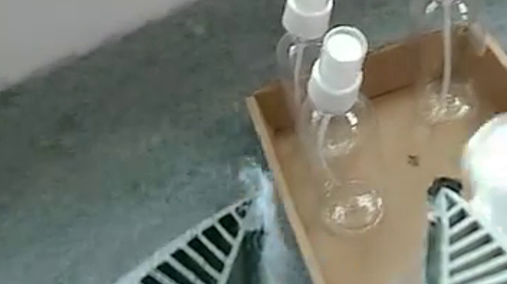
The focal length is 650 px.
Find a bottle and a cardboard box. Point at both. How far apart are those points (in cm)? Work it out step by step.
Bottle: pixel (448, 33), depth: about 35.3 cm
Cardboard box: pixel (356, 270), depth: about 35.4 cm
Gap in the image plane: about 13.8 cm
Depth gap = 35.4 - 35.3 = 0.1 cm
Distance = sqrt(gap in the image plane^2 + depth gap^2) = sqrt(13.8^2 + 0.1^2) = 13.8 cm
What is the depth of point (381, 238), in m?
0.363
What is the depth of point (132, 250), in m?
0.387
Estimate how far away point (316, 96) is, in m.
0.288
